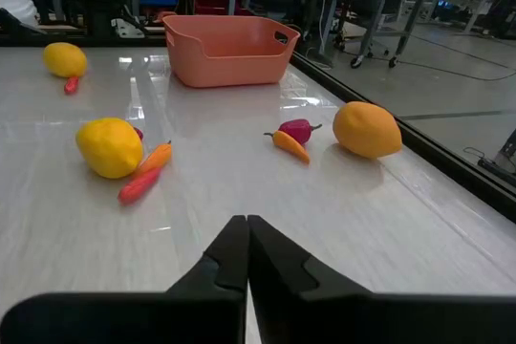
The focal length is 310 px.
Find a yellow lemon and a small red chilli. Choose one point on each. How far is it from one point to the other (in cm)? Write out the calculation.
Yellow lemon: pixel (109, 143), depth ≈ 26.9 cm
Small red chilli: pixel (133, 191), depth ≈ 26.6 cm
Gap in the image plane ≈ 4.7 cm
Depth gap = 26.9 - 26.6 = 0.3 cm
Distance = √(gap in the image plane² + depth gap²) = √(4.7² + 0.3²) = 4.7 cm
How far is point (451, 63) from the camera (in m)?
3.60
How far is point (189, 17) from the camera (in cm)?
53.0
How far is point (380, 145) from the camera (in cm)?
33.2
